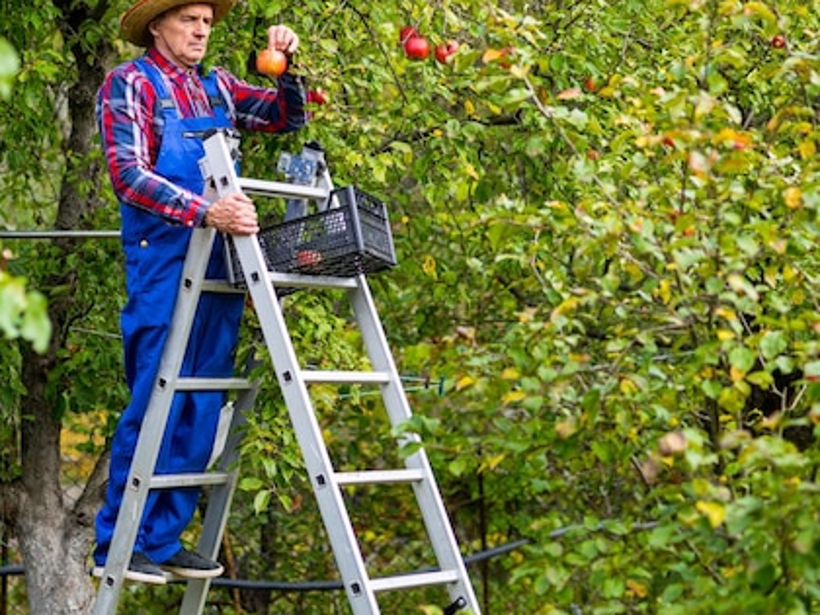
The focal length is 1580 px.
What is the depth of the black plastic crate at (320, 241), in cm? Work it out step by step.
Opposite edges: (227, 253), (390, 226)
True size ≈ 39.7 cm
Size in pixels = sqrt((390 - 227)^2 + (253 - 226)^2) = 165 px
Depth = focal length * true size / size in pixels = 1580 * 39.7 / 165 = 380.2 cm
